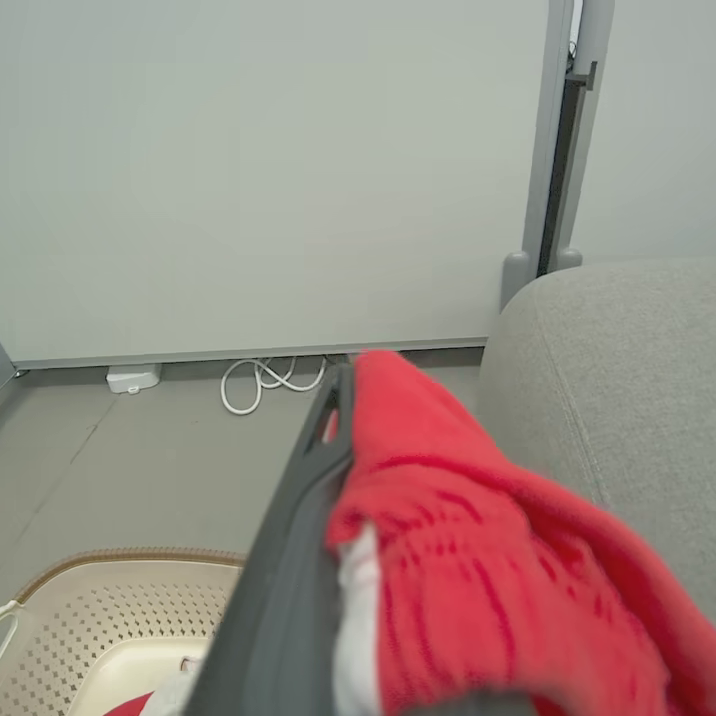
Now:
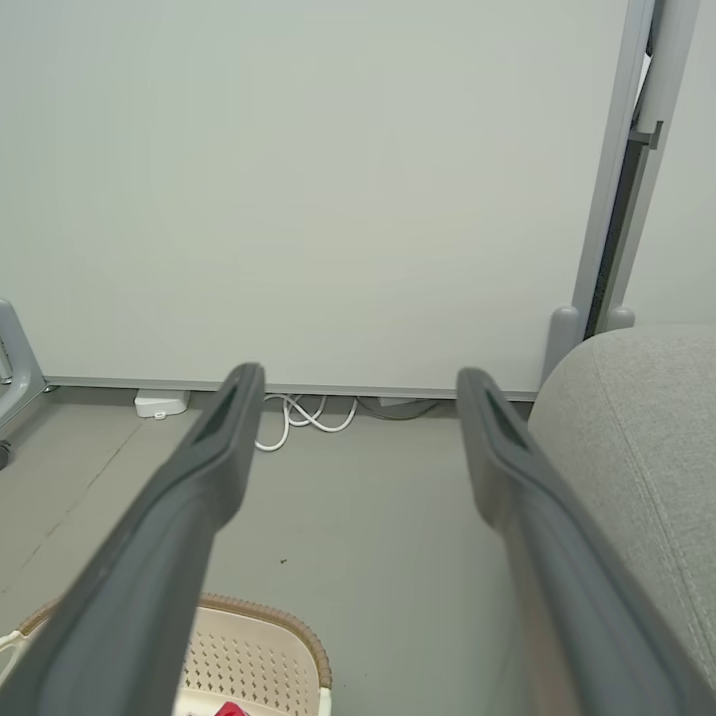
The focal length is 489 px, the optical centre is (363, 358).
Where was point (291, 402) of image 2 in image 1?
[262, 366]
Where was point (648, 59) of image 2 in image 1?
[581, 1]
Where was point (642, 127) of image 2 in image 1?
[578, 69]
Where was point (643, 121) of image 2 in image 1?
[579, 63]
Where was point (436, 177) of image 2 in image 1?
[380, 132]
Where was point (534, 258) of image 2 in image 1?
[483, 206]
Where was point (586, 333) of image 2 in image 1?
[536, 275]
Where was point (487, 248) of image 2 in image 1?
[437, 200]
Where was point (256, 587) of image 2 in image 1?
[240, 541]
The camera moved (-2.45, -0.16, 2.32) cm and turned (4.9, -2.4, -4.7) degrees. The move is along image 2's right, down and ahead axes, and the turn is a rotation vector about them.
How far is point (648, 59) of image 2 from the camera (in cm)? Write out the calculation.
Match in image 1: (581, 1)
Lens distortion: too large to triangulate
Depth ≈ 56.6 cm
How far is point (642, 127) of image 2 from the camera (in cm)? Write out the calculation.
Match in image 1: (578, 69)
Lens distortion: too large to triangulate
Depth ≈ 59.9 cm
